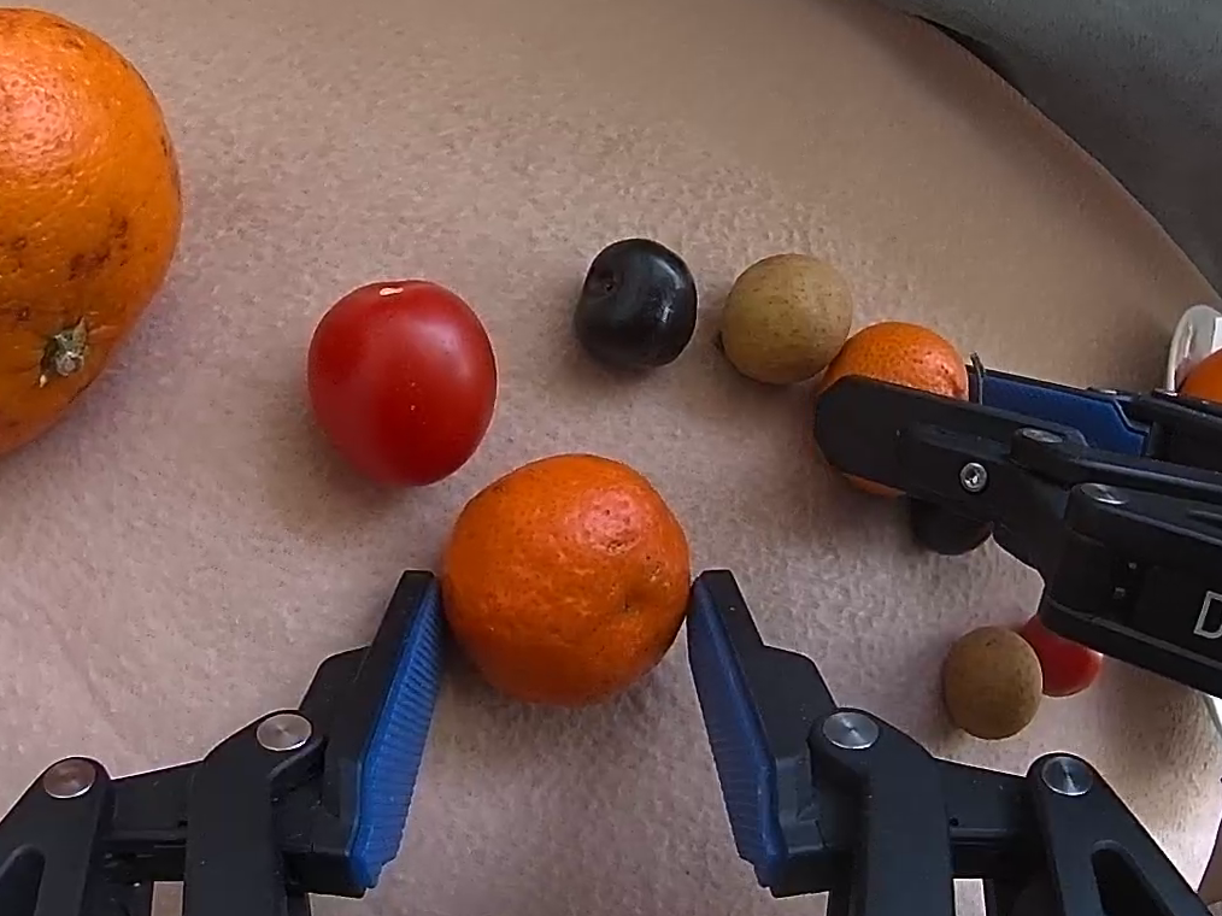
[request] Does the cherry tomato at (399, 357) measure less than 5.4 centimeters from side to side?
[reply] yes
[request] At what distance from the camera does the peach cloth appear? A rough figure will do.
[reply] approx. 16 centimeters
[request] Would you mind estimating how wide the large orange at (567, 564) is? A rough figure will do.
[reply] approx. 4 centimeters
